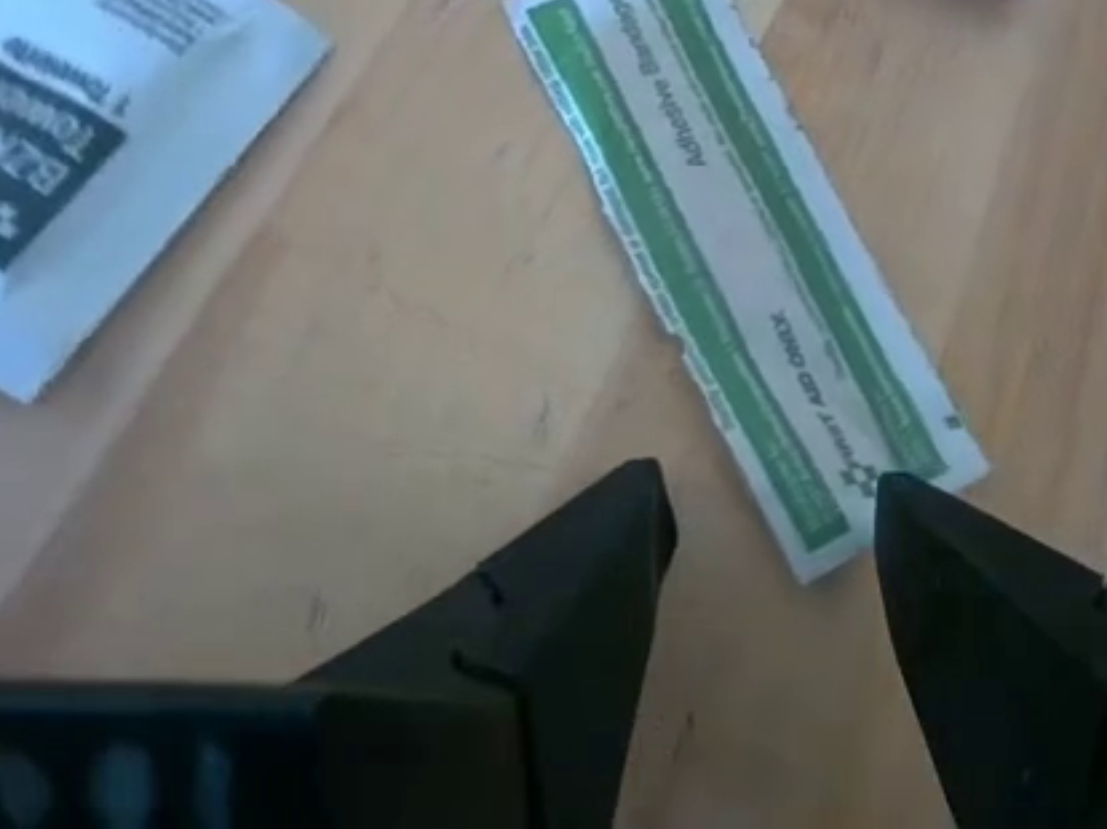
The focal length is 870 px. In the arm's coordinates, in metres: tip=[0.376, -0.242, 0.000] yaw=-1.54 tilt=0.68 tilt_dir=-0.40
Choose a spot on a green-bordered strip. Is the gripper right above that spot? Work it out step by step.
Green-bordered strip: at (731, 247)
Going straight down, the gripper lands at: (750, 505)
Gap right in the image ≈ -0.010 m
Gap up in the image ≈ 0.026 m
Image right, in the arm's axes = (cos(yaw), sin(yaw)) = (cos(-1.54), sin(-1.54)) = (0.031, -1.000)
Image up, in the arm's axes = (-sin(yaw), cos(yaw)) = (1.000, 0.031)
Move = gap right × image right + gap up × image up = -0.010 × (0.031, -1.000) + 0.026 × (1.000, 0.031) = (0.026, 0.011) m
New position = tip + move = (0.376, -0.242) + (0.026, 0.011) = (0.402, -0.231) m
Distance to move = √(0.026² + 0.011²) = 0.028 m
Lined up (within 0.02 m)? 0.028 ≥ 0.02, so no
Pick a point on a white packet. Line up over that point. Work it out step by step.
White packet: at (9, 121)
Going straight down, the gripper lands at: (750, 505)
Gap right in the image ≈ -0.084 m
Gap up in the image ≈ 0.036 m
Image right, in the arm's axes = (cos(yaw), sin(yaw)) = (cos(-1.54), sin(-1.54)) = (0.031, -1.000)
Image up, in the arm's axes = (-sin(yaw), cos(yaw)) = (1.000, 0.031)
Move = gap right × image right + gap up × image up = -0.084 × (0.031, -1.000) + 0.036 × (1.000, 0.031) = (0.033, 0.085) m
New position = tip + move = (0.376, -0.242) + (0.033, 0.085) = (0.409, -0.157) m
Distance to move = √(0.033² + 0.085²) = 0.091 m
Lined up already (within 0.02 m)? 0.091 ≥ 0.02, so no
